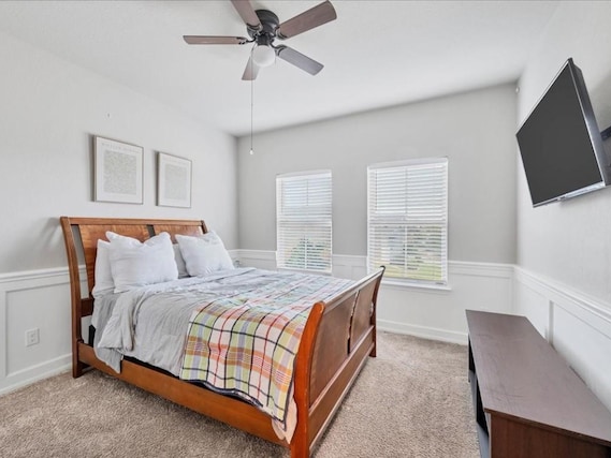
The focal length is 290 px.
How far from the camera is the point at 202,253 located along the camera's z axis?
10.0ft

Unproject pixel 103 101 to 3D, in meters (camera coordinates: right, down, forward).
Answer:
(-2.00, -1.26, 2.80)

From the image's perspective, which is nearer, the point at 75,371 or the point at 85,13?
the point at 85,13

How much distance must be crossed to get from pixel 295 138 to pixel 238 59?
68.5 inches

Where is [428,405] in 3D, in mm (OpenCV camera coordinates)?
(869, 1255, 2128)

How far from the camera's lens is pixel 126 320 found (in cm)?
204

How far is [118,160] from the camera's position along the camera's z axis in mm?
2914

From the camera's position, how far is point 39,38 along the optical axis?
220 centimetres

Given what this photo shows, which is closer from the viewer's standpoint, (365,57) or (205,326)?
(205,326)

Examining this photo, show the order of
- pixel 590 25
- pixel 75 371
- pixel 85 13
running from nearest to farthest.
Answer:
1. pixel 590 25
2. pixel 85 13
3. pixel 75 371

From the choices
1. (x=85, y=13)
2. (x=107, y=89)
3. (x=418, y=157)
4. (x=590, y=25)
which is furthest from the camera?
(x=418, y=157)

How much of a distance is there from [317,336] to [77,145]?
9.08 feet

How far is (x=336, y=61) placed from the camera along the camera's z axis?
8.58 ft

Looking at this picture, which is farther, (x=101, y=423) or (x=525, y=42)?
(x=525, y=42)

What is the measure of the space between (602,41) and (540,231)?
1.31 metres

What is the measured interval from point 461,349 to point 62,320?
3835 millimetres

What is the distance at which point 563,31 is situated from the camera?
1.94 metres

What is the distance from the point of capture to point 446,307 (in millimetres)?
3359

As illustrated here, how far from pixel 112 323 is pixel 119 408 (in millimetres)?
580

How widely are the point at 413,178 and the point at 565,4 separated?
1.83 m

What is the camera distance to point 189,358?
1.77m

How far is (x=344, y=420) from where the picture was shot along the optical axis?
193cm

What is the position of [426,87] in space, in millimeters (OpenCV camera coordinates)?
(1257, -1480, 3133)
